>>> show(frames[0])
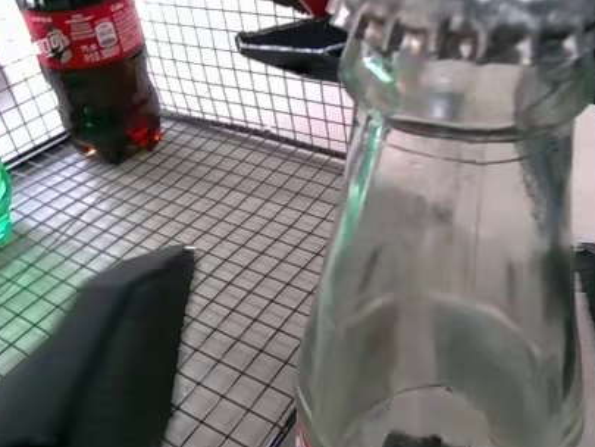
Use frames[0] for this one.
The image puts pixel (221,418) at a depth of 21.8 cm.
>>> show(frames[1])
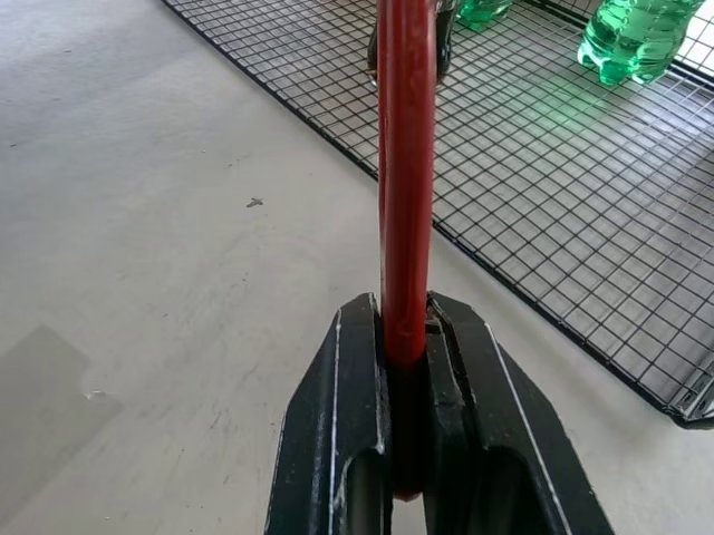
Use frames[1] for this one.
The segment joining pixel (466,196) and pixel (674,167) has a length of 13.6 cm.
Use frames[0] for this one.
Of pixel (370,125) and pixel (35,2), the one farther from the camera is pixel (35,2).
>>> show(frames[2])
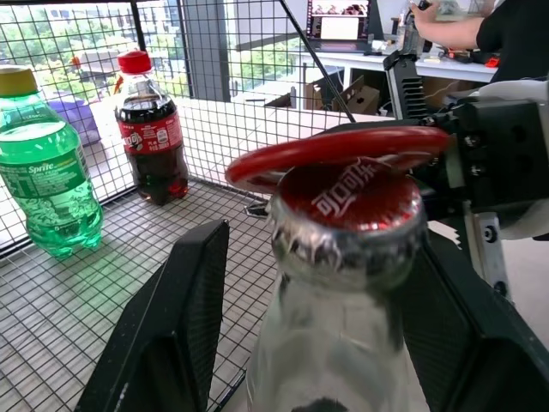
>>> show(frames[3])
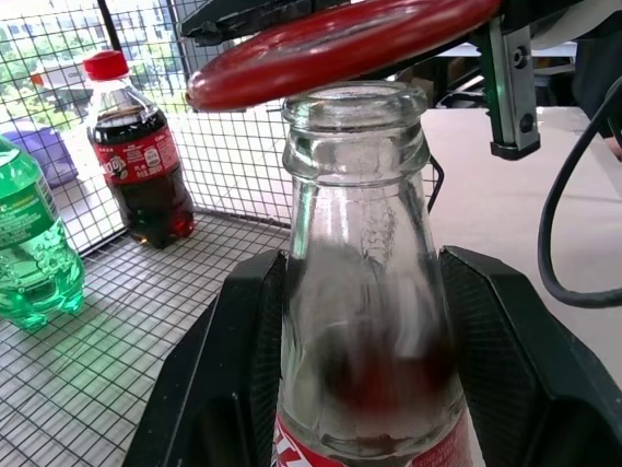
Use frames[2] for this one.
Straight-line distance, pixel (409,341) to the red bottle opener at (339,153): 5.3 cm.
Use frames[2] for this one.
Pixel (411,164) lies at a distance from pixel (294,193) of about 2.8 cm.
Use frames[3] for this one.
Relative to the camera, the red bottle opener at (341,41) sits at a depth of 6.2 cm.
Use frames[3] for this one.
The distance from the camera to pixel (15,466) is 21.2 cm.
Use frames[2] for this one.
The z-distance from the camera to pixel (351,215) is 6.8 cm.
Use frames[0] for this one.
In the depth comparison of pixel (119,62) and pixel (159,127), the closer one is pixel (119,62).
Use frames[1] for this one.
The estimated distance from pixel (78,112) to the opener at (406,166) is 28.3 cm.
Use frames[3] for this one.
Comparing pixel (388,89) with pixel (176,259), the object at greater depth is pixel (176,259).
